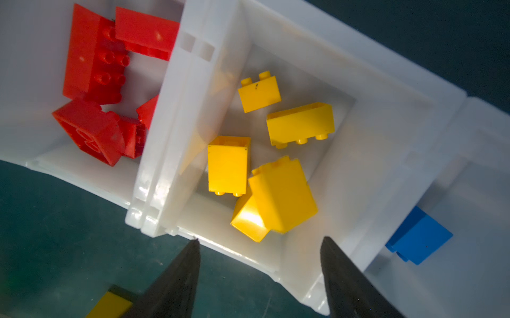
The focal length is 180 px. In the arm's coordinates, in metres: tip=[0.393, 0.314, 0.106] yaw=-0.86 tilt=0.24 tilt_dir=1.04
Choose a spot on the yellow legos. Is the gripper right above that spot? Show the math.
Yellow legos: pixel (281, 193)
Spot straight below the gripper: (256, 216)
Offset right in the picture: about 0.017 m
Offset up in the picture: about 0.016 m
Picture right, in the arm's axes = (cos(yaw), sin(yaw)) = (cos(-0.86), sin(-0.86)) = (0.652, -0.758)
Picture up, in the arm's axes = (-sin(yaw), cos(yaw)) = (0.758, 0.652)
Move = offset right * picture right + offset up * picture up = 0.017 * (0.652, -0.758) + 0.016 * (0.758, 0.652) = (0.023, -0.002) m
Target = tip + move = (0.393, 0.314) + (0.023, -0.002) = (0.416, 0.312) m
Distance to move = sqrt(0.023^2 + (-0.002)^2) = 0.023 m
Lined up (within 0.02 m)? 0.023 >= 0.02, so no
